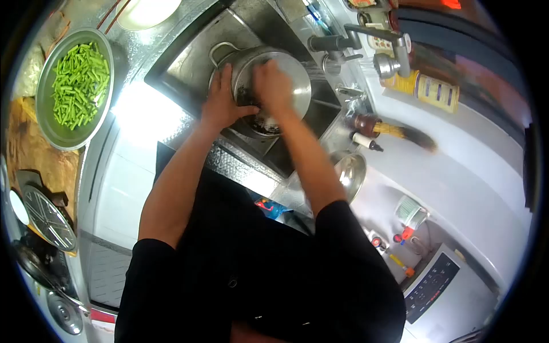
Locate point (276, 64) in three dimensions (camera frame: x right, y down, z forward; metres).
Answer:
(0.015, -0.241, 0.359)

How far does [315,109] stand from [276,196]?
563 mm

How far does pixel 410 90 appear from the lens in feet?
1.339

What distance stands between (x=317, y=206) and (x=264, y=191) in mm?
281

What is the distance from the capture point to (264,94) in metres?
0.380

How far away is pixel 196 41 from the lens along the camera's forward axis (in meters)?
0.412

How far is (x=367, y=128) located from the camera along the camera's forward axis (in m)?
0.638

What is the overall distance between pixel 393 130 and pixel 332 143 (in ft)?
0.906

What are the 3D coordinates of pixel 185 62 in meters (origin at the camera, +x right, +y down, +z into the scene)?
(-0.263, -0.332, 0.431)

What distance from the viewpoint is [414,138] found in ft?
1.703

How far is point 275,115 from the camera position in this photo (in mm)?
394

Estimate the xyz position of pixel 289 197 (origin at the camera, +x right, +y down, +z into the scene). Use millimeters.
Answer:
(79, 117, 696)

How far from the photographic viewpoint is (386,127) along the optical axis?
1.959 feet

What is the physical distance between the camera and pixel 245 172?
53.0 centimetres

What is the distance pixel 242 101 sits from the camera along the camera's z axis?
1.352ft

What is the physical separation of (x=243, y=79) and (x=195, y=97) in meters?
0.225
